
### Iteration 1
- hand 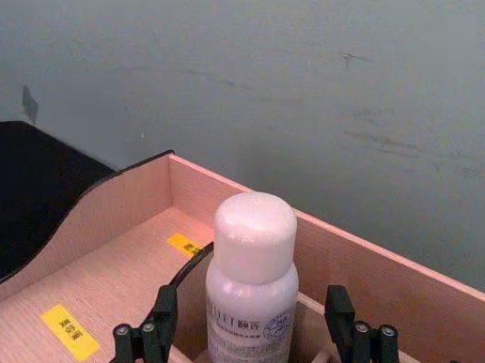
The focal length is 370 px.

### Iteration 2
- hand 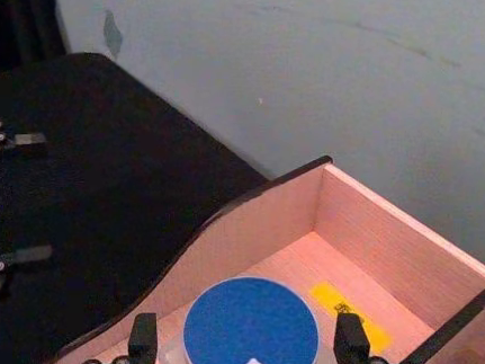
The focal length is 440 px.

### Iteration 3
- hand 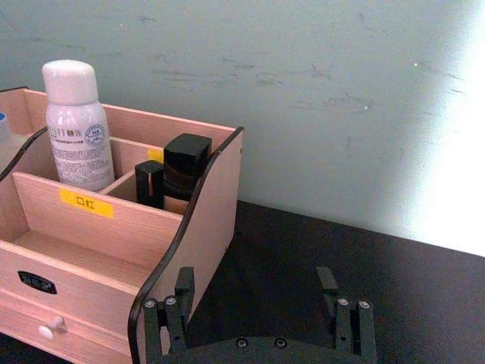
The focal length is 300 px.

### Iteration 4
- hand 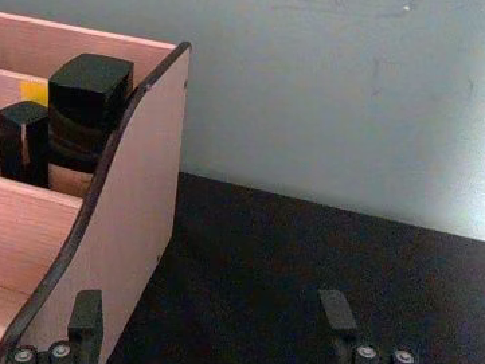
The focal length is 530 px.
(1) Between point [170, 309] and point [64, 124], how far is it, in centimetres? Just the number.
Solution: 13.7
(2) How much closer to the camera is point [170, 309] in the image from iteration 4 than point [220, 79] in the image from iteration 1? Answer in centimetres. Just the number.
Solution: 6.5
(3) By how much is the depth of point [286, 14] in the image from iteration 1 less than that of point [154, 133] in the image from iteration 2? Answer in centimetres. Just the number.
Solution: 23.9
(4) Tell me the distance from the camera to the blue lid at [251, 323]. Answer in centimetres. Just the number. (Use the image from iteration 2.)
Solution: 17.0
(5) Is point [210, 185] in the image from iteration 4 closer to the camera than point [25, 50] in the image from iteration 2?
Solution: yep
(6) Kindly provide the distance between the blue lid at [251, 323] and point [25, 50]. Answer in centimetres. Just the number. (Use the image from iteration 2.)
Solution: 81.2
